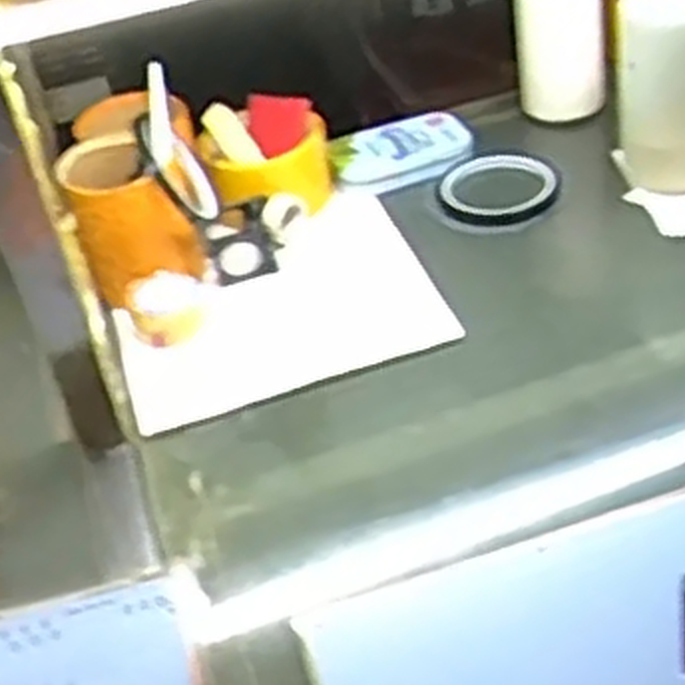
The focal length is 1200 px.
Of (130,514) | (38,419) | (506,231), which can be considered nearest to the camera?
(130,514)

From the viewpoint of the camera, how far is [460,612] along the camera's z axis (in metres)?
0.629

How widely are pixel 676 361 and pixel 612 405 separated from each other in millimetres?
54

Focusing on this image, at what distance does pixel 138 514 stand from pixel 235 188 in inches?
12.39

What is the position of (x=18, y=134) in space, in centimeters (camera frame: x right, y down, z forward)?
(-17.1, -11.0, 63.7)

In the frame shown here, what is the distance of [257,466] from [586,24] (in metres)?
0.528

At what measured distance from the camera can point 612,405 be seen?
74.9 cm

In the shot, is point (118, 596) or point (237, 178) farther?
point (237, 178)

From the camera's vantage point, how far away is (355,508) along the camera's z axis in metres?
0.716

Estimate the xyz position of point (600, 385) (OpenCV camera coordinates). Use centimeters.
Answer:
(16.3, 2.7, 75.3)

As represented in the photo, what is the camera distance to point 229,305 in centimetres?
87.4

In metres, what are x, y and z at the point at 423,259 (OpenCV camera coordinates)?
(0.060, -0.062, 0.892)

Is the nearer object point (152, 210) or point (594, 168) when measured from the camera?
point (152, 210)

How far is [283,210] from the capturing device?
2.998 feet

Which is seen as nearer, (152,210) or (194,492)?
(194,492)

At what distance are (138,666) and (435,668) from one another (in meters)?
0.151

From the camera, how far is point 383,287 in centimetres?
90.0

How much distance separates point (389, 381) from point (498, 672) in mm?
227

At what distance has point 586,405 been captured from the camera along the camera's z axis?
0.747 meters

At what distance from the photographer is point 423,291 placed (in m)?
0.863

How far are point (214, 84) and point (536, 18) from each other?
0.865 metres

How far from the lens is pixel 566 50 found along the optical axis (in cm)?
106.7

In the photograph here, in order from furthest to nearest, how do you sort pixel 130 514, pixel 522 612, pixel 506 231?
pixel 506 231 > pixel 130 514 > pixel 522 612
